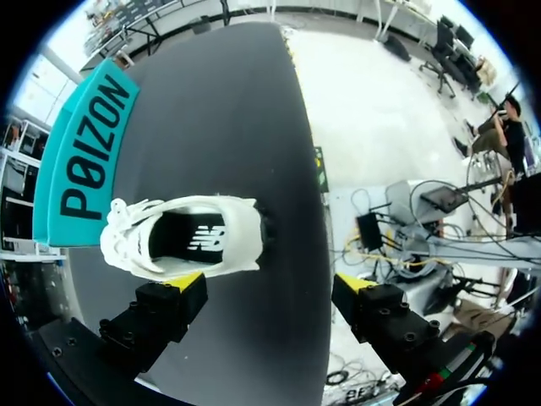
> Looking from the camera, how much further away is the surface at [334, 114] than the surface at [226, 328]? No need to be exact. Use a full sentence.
Measured from the camera, the surface at [334, 114] sits behind the surface at [226, 328] by 862 millimetres.
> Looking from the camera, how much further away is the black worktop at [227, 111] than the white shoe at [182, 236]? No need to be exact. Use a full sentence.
Measured from the camera, the black worktop at [227, 111] sits behind the white shoe at [182, 236] by 63 millimetres.
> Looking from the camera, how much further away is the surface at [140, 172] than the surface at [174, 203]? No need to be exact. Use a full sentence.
Measured from the camera, the surface at [140, 172] sits behind the surface at [174, 203] by 100 millimetres.
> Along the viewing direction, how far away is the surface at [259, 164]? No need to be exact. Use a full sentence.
The camera sees the surface at [259, 164] at a depth of 248 millimetres.
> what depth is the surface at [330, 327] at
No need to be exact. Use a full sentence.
The range from the camera to the surface at [330, 327] is 214 millimetres.
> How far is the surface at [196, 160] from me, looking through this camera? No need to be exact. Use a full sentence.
From the lens, the surface at [196, 160] is about 255 millimetres away.
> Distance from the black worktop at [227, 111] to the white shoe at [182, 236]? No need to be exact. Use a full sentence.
distance from the white shoe at [182, 236] to the black worktop at [227, 111] is roughly 212 millimetres
